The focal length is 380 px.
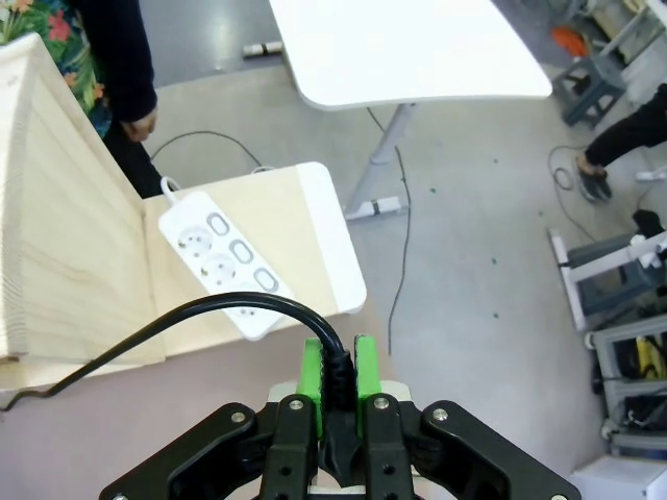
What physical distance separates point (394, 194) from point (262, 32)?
1.149 metres

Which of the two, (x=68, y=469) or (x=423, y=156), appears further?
(x=423, y=156)

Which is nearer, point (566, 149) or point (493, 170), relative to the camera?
point (493, 170)

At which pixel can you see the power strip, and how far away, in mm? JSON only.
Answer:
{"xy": [233, 259], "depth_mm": 397}

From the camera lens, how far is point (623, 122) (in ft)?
4.895

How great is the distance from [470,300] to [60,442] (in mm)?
1472

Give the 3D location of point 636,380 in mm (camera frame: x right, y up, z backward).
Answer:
(1382, -553, -1255)

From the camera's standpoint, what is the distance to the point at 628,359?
132.3 centimetres

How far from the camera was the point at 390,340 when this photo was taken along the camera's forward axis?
1409mm

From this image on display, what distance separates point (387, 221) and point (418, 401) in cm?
73.5

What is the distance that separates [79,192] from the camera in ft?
0.778

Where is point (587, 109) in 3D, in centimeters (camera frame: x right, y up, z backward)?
(154.7, 91.4, -179.9)

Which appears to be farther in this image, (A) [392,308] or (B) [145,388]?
(A) [392,308]

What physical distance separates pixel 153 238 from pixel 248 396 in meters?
0.229

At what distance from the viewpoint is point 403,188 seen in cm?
158.9

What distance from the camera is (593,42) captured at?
238.1cm

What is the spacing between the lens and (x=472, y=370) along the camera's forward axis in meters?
1.422

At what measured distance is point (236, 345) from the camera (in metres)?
0.458
